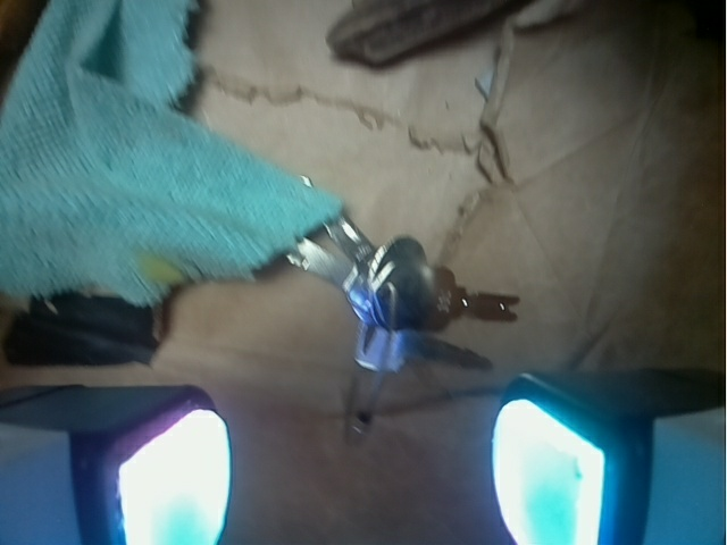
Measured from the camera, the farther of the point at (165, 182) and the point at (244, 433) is the point at (244, 433).
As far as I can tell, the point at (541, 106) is twelve centimetres from the camera.
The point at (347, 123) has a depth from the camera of twelve centimetres.
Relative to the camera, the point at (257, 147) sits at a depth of twelve centimetres.
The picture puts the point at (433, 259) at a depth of thirteen centimetres.
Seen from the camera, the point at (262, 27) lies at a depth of twelve centimetres.
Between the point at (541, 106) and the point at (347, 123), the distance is six centimetres.
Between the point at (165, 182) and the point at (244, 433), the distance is nine centimetres.
